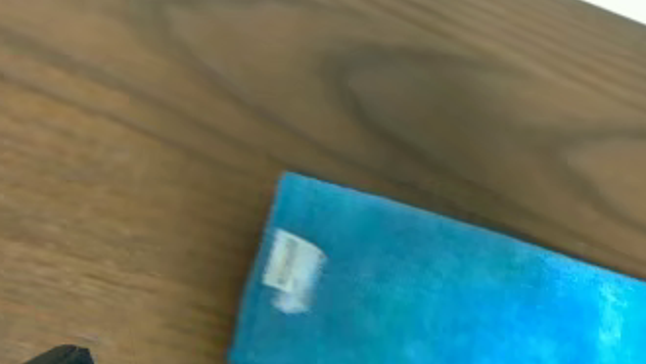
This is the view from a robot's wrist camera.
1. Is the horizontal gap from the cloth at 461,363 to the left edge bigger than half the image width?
yes
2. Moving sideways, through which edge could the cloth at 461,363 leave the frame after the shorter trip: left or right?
right
